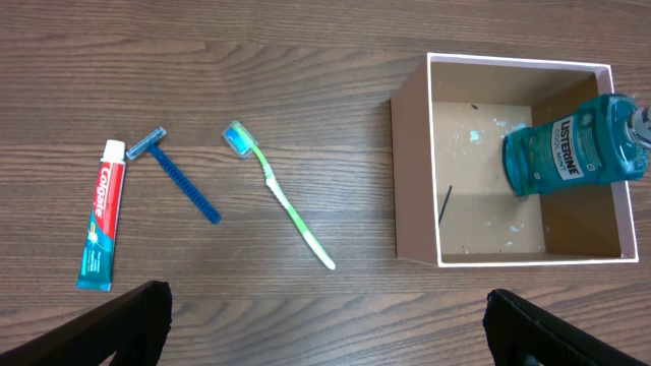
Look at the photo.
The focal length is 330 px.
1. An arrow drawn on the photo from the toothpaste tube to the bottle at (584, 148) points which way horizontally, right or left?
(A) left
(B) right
B
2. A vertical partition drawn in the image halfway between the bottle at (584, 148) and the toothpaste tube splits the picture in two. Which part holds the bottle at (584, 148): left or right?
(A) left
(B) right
B
